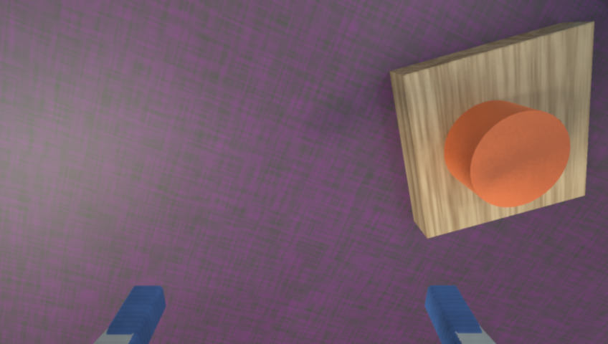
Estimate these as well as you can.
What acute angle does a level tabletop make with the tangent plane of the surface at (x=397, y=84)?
90 degrees
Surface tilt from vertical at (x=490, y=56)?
89 degrees
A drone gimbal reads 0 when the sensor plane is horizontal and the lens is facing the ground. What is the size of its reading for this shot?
22 degrees
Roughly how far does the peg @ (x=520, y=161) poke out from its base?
1.0 inches
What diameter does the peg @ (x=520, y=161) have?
1.8 inches
